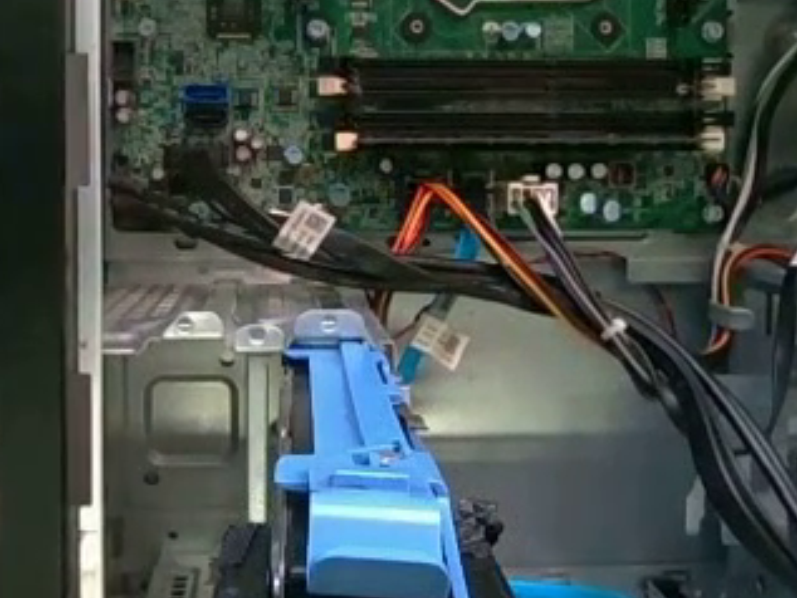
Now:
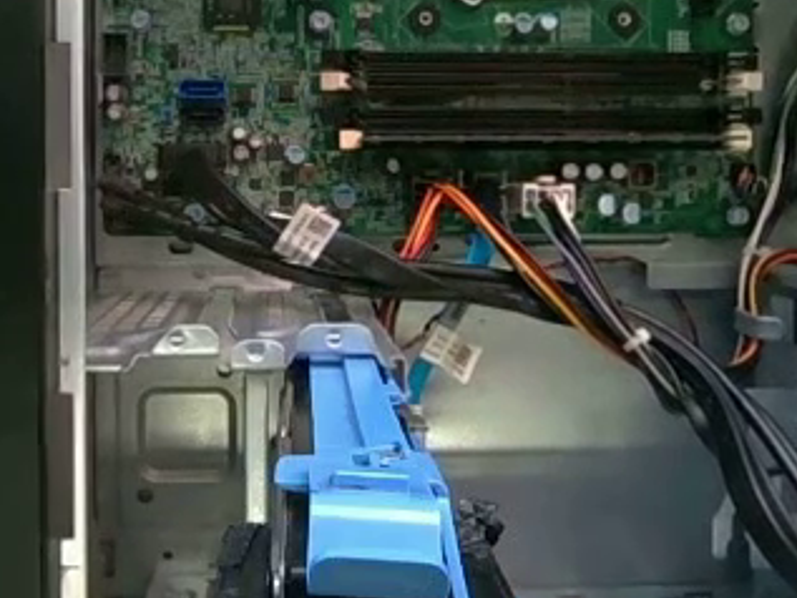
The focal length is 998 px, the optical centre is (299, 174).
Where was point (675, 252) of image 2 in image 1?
[653, 248]
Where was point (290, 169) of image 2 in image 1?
[289, 169]
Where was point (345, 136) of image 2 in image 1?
[341, 138]
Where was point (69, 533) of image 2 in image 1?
[87, 501]
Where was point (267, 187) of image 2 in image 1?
[268, 185]
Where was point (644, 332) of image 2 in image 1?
[621, 322]
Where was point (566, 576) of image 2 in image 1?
[551, 555]
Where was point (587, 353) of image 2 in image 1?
[567, 341]
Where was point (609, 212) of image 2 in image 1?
[591, 209]
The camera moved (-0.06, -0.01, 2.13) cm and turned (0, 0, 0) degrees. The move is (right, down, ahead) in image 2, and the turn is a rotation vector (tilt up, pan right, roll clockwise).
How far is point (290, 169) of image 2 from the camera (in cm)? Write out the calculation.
Match in image 1: (289, 169)
Lens distortion: small
Corrected for the turn = (289, 169) rotated by (0, 0, 0) degrees = (289, 169)
Parallax in x = 289 − 290 = -1 px, too small to triangulate
Estimated depth ≈ 36.4 cm
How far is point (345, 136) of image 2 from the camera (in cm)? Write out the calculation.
Match in image 1: (341, 138)
Lens distortion: small
Corrected for the turn = (341, 138) rotated by (0, 0, 0) degrees = (341, 138)
Parallax in x = 341 − 345 = -4 px, too small to triangulate
Estimated depth ≈ 34.5 cm
